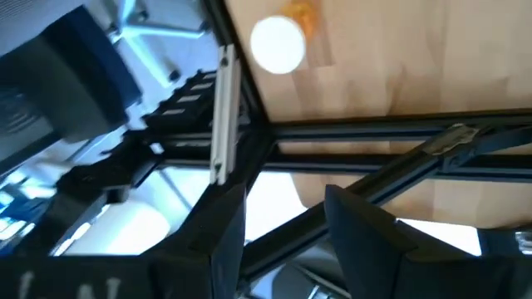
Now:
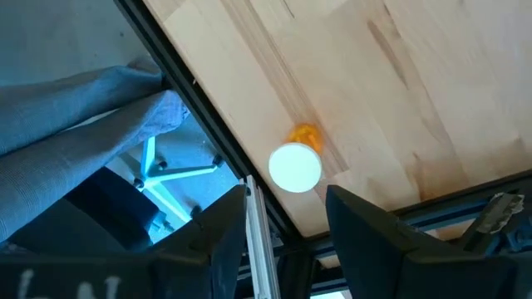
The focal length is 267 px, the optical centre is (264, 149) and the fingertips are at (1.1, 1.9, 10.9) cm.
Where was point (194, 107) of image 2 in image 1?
out of view
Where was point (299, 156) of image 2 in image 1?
[285, 34]
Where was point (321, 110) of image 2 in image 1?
out of view
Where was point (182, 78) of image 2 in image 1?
out of view
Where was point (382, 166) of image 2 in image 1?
[367, 70]
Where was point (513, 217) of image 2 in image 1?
[458, 145]
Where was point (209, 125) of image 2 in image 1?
out of view
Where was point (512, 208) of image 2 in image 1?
[461, 139]
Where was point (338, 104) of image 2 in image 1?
out of view
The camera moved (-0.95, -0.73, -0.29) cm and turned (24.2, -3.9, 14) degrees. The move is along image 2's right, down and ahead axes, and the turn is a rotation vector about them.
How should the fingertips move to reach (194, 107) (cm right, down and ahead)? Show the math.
In image 1: out of view, so can't triangulate
Estimated depth: about 29.5 cm
Right of the camera = (x - centre x) * depth / focal length = (194 - 264) * 29.5 / 267 = -7.7 cm
Down from the camera = (y - centre y) * depth / focal length = (107 - 149) * 29.5 / 267 = -4.6 cm
From the fingertips = (right, down, depth) - fingertips = (-7.7, -4.6, 29.5) - (1.1, 1.9, 10.9) = (-8.8, -6.5, 18.6) cm
Is that point where the fingertips would close? no
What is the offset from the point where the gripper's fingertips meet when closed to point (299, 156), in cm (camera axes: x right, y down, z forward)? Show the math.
In image 1: (285, 34)
Lens distortion: small
With the camera's turn undone = (285, 34) rotated by (-24.2, 3.9, -14) degrees = (288, 148)
Parallax in x = 288 - 299 = -11 px
Pixels from centre = 288 - 264 = 24 px
Depth = (focal length * move right - pixels from centre * move ahead) / parallax = (267 * (-0.95) - 24 * (-0.29)) / (-11) = (-253.65 - (-6.96)) / (-11) = -246.69 / (-11) = 22.4 cm
Right of the camera = (x - centre x) * depth / focal length = (299 - 264) * 22.4 / 267 = 2.9 cm
Down from the camera = (y - centre y) * depth / focal length = (156 - 149) * 22.4 / 267 = 0.6 cm
From the fingertips = (right, down, depth) - fingertips = (2.9, 0.6, 22.4) - (1.1, 1.9, 10.9) = (1.8, -1.3, 11.5) cm
Is that point where the fingertips would close? no
